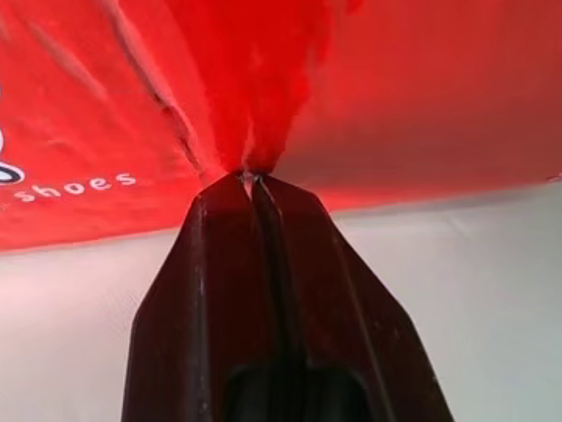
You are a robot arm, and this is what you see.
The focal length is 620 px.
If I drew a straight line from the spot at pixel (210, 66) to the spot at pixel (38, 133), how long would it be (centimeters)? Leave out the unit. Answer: 3.0
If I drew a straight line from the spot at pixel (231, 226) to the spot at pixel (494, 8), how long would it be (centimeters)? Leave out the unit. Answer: 3.9
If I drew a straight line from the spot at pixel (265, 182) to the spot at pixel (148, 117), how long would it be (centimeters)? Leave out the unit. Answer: 2.0
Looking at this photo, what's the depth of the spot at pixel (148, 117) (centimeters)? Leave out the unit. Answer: 8.8
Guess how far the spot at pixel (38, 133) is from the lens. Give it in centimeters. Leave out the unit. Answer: 8.9
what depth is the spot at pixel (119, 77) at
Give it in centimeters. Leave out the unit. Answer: 7.9
